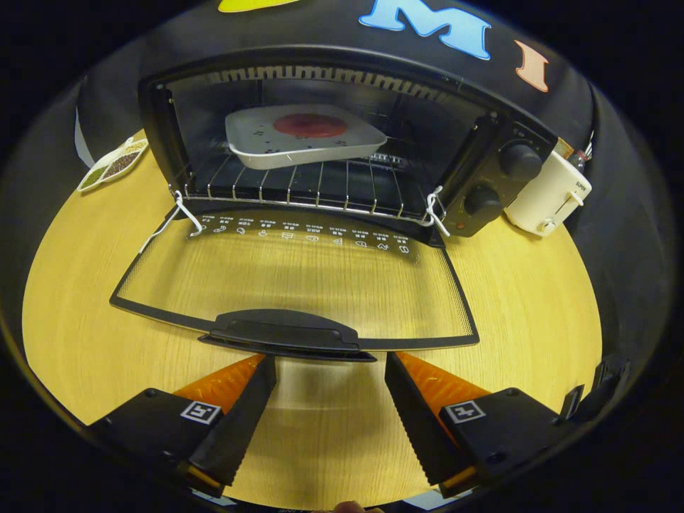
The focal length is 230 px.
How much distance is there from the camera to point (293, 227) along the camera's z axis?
0.724 feet

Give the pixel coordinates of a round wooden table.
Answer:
(87,335)

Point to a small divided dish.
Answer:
(111, 164)

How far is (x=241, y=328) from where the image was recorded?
131 mm

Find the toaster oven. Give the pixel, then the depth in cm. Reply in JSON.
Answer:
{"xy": [329, 142], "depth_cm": 20.3}

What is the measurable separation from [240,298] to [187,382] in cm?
9.8

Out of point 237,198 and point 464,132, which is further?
point 237,198

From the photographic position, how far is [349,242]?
0.733 ft

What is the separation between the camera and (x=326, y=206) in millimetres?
194

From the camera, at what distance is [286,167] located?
20.0 cm

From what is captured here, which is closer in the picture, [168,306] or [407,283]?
[168,306]

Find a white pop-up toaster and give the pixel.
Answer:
[551, 196]

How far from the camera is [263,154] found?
0.555 ft

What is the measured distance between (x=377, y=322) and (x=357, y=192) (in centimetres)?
13.0

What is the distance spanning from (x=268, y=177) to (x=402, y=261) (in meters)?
0.157

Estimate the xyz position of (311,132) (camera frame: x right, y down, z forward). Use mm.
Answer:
(-32, -155, 213)

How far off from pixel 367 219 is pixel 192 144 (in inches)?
7.49

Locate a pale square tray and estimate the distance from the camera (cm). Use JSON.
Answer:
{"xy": [301, 139], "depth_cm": 20.0}

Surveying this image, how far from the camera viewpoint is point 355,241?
0.225m

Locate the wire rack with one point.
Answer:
(301, 189)

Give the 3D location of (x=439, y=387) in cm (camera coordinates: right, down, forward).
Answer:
(5.1, 7.6, 9.1)

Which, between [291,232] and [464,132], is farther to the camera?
[291,232]

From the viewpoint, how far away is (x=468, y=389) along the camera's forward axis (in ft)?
0.270
